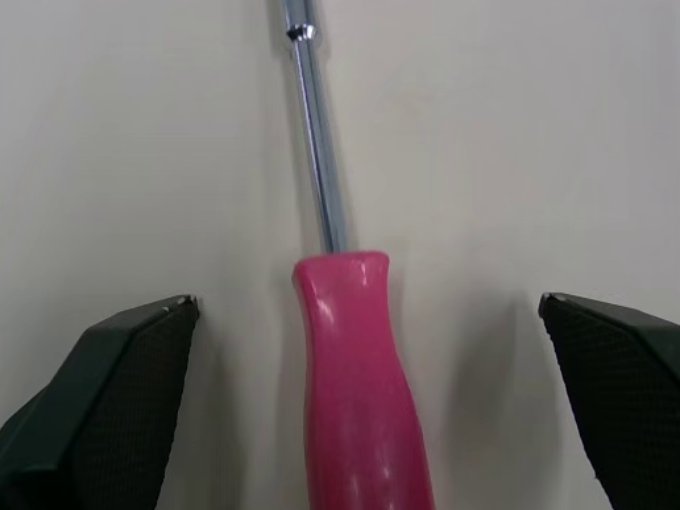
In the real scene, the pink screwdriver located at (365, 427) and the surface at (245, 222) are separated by five centimetres, point to point.
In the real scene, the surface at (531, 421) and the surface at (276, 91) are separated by nine centimetres, point to point.
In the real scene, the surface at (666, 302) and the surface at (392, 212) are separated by six centimetres, point to point.
